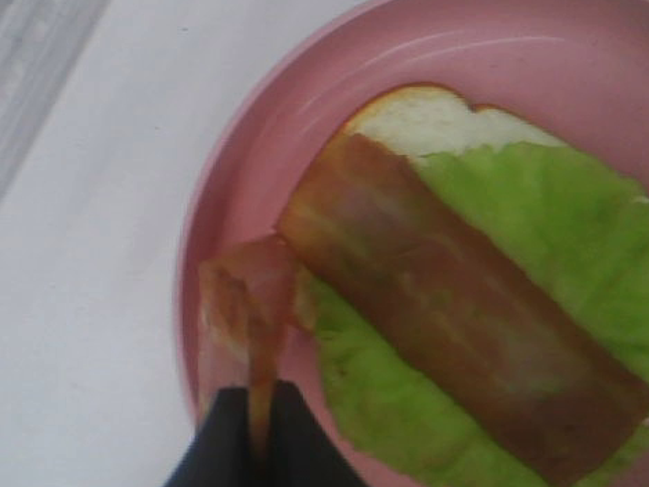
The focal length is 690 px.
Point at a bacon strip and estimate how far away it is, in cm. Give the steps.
Position in the image: (460, 311)
Edge pixels: (308, 168), (612, 453)
Span in the image = √((612 - 308)² + (453 - 168)²) = 417 px
Actual span ≈ 12.5 cm
Depth = focal length × actual span / span in the image = 690 × 12.5 / 417 = 20.7 cm
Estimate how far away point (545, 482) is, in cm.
21.1
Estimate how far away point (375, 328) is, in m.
0.22
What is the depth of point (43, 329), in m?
0.27
